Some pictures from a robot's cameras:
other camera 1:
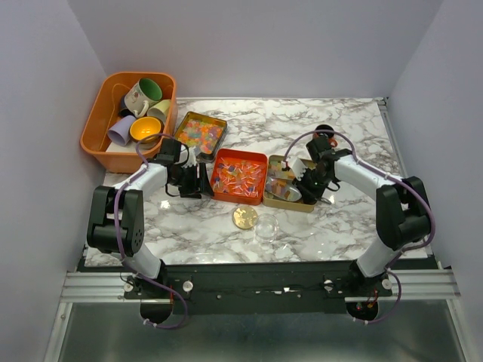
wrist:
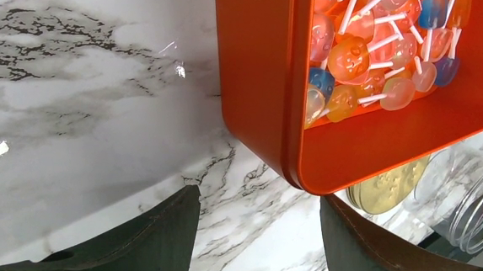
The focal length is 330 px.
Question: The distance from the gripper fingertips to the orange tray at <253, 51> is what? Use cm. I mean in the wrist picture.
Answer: 6

